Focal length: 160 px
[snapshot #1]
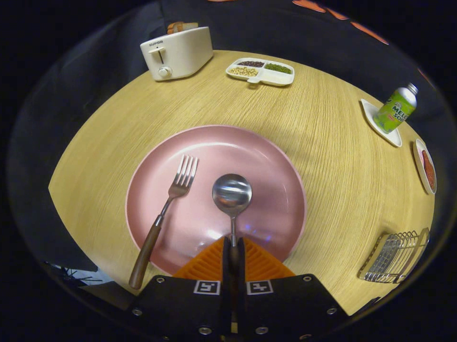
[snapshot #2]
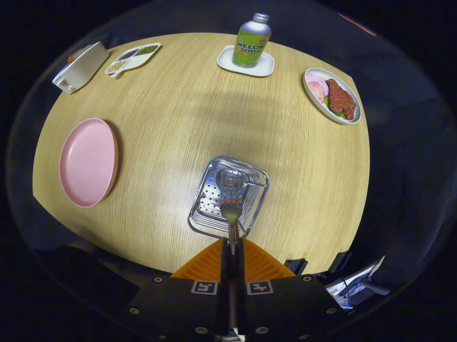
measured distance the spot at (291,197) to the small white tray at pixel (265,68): 36 cm
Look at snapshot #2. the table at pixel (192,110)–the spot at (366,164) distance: 46 cm
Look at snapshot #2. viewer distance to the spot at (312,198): 29 cm
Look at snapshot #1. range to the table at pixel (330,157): 21 cm
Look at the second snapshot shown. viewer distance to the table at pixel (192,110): 28 cm
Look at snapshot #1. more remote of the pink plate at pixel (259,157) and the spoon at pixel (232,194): the pink plate
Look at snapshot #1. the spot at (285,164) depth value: 18 cm
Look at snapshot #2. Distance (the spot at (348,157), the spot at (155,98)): 47 cm
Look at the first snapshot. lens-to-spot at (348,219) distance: 17 cm
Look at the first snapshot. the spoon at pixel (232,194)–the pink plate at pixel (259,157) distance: 7 cm
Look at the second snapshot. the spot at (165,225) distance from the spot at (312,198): 31 cm
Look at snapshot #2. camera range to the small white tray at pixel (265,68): 30 cm
